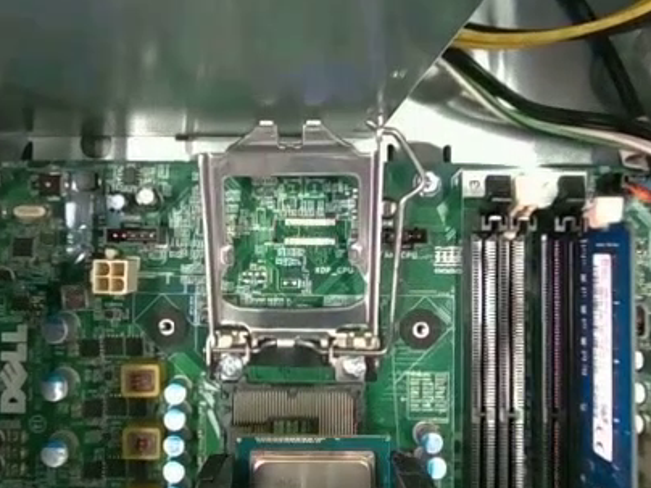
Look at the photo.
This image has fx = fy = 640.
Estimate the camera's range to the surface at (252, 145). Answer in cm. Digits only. 16.5
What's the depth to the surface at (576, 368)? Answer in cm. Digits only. 18.6
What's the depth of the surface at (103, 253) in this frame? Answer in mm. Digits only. 186
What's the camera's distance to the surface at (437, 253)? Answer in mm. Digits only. 193
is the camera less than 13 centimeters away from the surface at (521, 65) no
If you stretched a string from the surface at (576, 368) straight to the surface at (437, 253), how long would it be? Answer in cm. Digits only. 5.0
